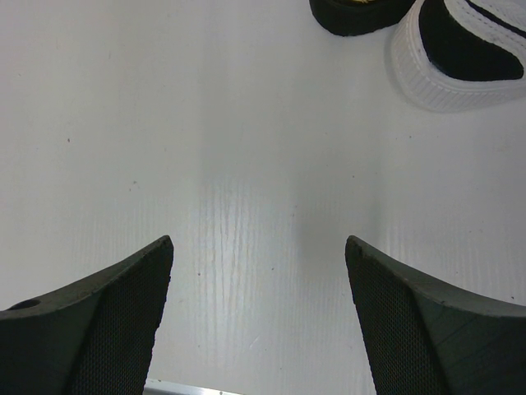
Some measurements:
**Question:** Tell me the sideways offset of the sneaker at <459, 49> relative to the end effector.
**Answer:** That's 10.6 cm to the right.

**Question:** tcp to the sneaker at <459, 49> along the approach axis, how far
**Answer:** 8.5 cm ahead.

